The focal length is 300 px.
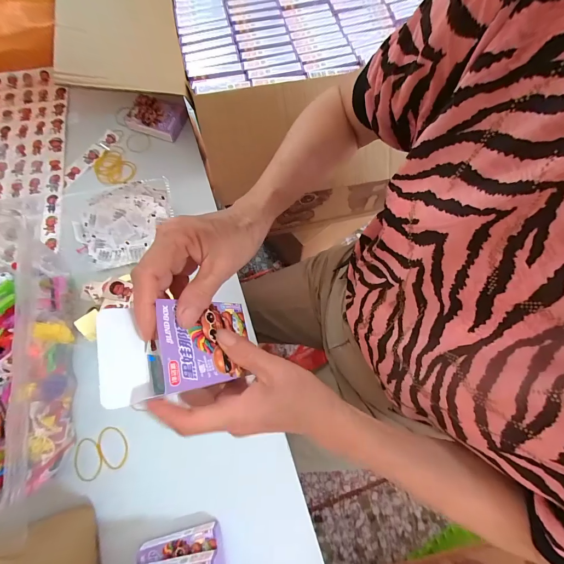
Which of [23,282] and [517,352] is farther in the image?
[23,282]

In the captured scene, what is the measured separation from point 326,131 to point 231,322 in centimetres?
22.9

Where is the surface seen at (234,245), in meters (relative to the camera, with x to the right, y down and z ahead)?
(-0.038, -0.029, 0.244)

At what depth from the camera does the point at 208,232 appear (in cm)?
23.2

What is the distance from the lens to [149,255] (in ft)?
0.683

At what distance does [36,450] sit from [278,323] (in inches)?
14.66

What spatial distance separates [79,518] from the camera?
0.348 metres

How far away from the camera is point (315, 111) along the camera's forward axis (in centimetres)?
33.5

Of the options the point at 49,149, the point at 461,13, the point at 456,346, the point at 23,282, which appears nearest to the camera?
the point at 461,13

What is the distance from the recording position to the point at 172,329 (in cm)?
21.8

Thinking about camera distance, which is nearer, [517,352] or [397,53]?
[517,352]

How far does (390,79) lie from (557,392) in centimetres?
26.6

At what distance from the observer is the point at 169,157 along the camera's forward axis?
0.562 metres

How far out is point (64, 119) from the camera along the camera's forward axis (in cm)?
56.2

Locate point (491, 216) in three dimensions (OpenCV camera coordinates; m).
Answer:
(0.142, -0.045, 0.206)

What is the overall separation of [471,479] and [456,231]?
0.674ft

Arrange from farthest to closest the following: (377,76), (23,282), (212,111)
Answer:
(212,111) → (23,282) → (377,76)

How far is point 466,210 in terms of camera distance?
0.220m

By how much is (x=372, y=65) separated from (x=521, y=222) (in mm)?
200

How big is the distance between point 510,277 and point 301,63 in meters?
0.487

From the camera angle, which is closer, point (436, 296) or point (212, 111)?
point (436, 296)

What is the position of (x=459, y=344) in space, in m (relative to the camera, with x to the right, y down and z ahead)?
(0.147, 0.051, 0.252)

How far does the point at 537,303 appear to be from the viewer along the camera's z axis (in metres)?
0.200
